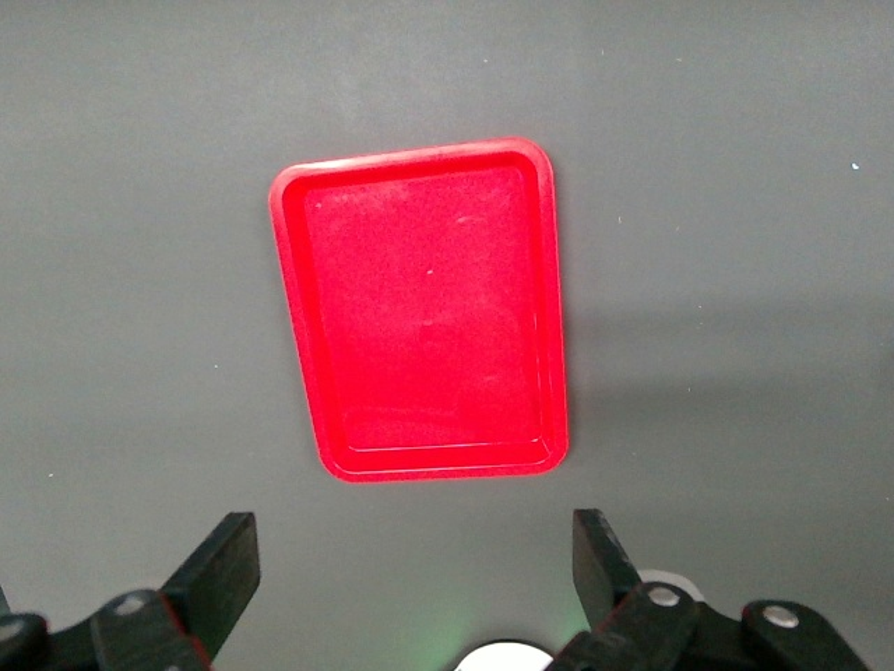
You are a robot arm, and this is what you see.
Please check if the fingers are aligned to the red tray @ (428, 315) within 3 centimetres.
1) No 2) Yes
1) No
Depth to the red tray @ (428, 315), please.
1) 149.7 centimetres 2) 54.9 centimetres 3) 90.6 centimetres 4) 247.3 centimetres
2) 54.9 centimetres
